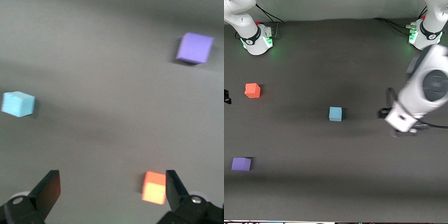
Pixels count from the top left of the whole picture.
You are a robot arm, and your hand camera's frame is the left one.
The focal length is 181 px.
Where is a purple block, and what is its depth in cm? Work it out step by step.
Pixel: (195, 47)
Opposite edges: (179, 44), (209, 52)
Size in the image = sqrt((209 - 179)^2 + (52 - 44)^2) = 31 px
True size ≈ 7.6 cm
Depth = focal length * true size / size in the image = 181 * 7.6 / 31 = 44.4 cm
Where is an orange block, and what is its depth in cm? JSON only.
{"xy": [154, 187], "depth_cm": 52.9}
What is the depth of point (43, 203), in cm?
12.1
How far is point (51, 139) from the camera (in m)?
0.611
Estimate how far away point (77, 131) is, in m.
0.592
